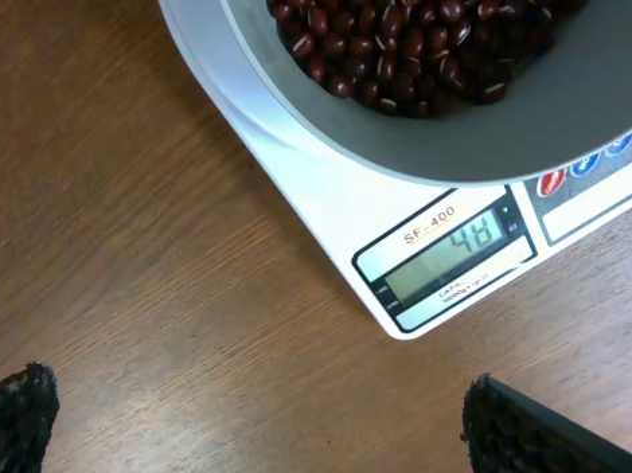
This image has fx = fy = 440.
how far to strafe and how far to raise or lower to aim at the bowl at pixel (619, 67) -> 8.7 centimeters right, 6.4 centimeters up
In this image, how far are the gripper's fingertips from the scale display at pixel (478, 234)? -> 12.8 centimeters
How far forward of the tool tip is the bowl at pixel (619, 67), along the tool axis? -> 4.4 centimeters
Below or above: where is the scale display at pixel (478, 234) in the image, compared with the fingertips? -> above
